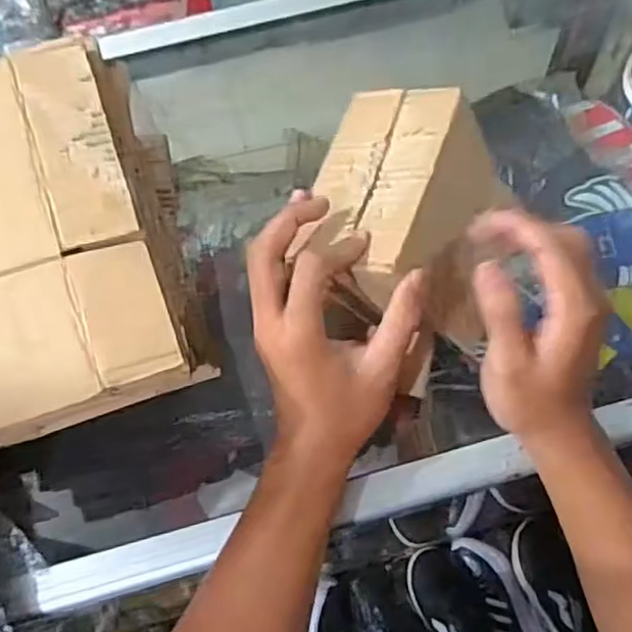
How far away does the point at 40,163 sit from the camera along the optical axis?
0.395 metres

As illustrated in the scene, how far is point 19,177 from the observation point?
0.393m

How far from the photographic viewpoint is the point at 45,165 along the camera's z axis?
39.4cm

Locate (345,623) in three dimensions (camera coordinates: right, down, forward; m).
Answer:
(0.053, 0.521, 1.098)

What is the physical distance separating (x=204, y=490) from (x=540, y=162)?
1.356 ft

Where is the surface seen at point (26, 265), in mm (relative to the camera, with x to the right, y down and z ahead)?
(-147, -22, 374)

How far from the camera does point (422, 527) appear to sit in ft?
3.782

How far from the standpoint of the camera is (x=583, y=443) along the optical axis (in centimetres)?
39.1

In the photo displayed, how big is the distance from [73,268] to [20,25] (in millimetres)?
1685

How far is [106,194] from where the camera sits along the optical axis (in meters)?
0.389

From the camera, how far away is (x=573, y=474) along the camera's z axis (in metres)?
0.395

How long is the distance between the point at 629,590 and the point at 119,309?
0.336 m

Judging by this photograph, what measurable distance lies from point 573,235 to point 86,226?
27.4cm

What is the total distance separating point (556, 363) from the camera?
376mm

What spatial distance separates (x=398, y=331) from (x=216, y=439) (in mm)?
268

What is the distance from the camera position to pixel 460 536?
44.53 inches

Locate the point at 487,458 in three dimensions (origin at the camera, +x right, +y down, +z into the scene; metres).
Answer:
(0.120, 0.100, 0.454)
